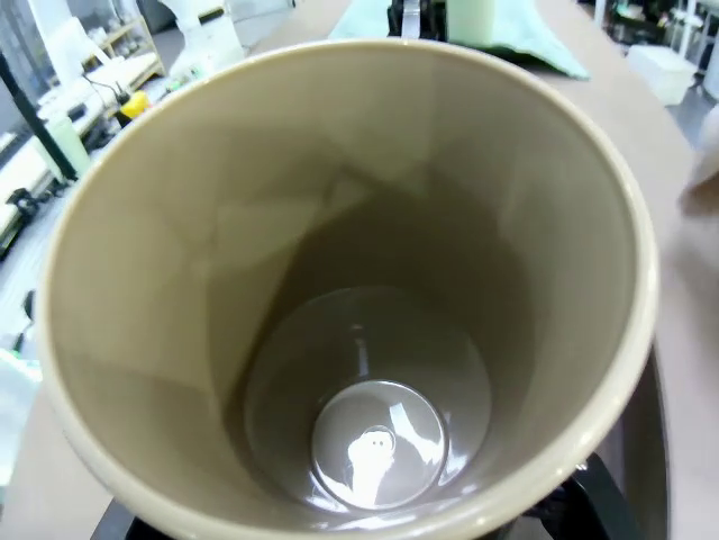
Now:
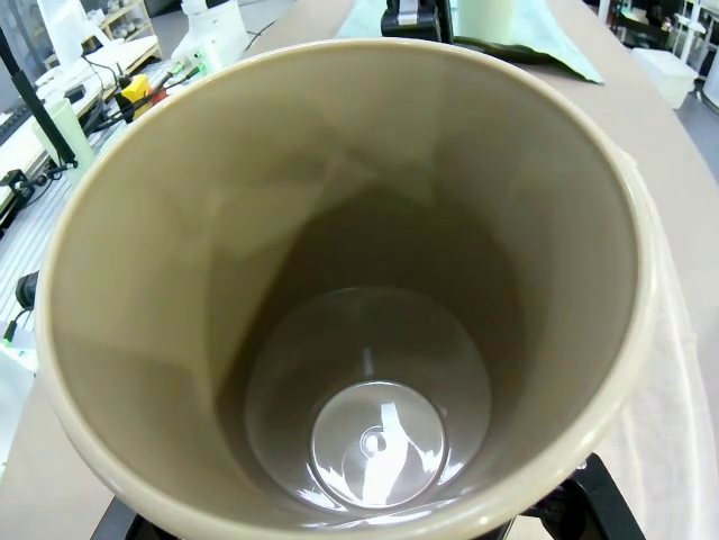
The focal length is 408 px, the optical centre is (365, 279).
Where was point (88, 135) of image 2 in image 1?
[89, 152]
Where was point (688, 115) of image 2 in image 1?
[689, 111]
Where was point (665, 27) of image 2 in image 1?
[662, 23]
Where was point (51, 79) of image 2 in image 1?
[53, 98]
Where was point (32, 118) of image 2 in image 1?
[34, 137]
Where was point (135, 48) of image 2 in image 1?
[135, 66]
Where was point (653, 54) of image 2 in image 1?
[650, 50]
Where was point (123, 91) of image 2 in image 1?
[122, 108]
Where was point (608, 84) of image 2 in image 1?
[594, 80]
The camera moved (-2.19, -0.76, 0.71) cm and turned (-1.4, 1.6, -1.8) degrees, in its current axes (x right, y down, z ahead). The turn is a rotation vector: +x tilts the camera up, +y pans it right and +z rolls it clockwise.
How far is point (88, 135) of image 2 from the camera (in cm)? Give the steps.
Same point in image 1: (89, 152)
Lens distortion: too large to triangulate
Estimated depth ~ 68.2 cm
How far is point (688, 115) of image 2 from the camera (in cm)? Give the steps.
Same point in image 1: (689, 111)
Lens distortion: too large to triangulate
Estimated depth ~ 186.2 cm
